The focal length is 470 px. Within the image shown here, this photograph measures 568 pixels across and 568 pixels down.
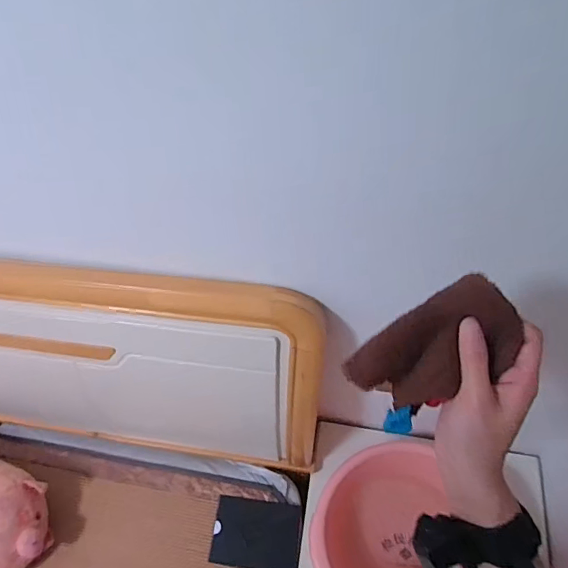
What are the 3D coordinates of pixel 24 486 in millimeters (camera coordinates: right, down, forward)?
(-542, 425, 906)

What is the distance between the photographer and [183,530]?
992 mm

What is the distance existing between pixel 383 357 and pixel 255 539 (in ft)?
2.56

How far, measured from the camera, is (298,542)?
97.0 cm

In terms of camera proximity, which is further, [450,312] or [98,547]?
[98,547]

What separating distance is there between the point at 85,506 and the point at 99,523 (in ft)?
0.17

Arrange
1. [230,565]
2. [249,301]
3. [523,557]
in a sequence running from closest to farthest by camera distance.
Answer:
[523,557] < [249,301] < [230,565]

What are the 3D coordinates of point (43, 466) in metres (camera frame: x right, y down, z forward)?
(-0.592, 0.453, 1.075)

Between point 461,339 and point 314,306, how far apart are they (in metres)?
0.33

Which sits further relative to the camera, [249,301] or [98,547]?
[98,547]

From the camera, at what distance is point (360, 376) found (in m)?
0.41

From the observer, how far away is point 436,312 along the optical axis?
367 millimetres

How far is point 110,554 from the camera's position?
3.187 ft

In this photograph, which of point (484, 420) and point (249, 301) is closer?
point (484, 420)

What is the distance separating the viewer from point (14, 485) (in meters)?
0.90

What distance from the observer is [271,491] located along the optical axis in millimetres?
1021

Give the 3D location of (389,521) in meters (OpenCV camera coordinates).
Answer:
(0.219, 0.509, 0.971)

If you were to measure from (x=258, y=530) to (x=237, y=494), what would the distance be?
0.284 ft

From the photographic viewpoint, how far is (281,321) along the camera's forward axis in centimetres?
68.6

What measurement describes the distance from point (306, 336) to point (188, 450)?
56.1 centimetres

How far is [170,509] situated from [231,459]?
0.578 feet

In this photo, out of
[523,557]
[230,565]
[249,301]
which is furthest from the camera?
[230,565]

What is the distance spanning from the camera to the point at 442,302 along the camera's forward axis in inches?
14.38
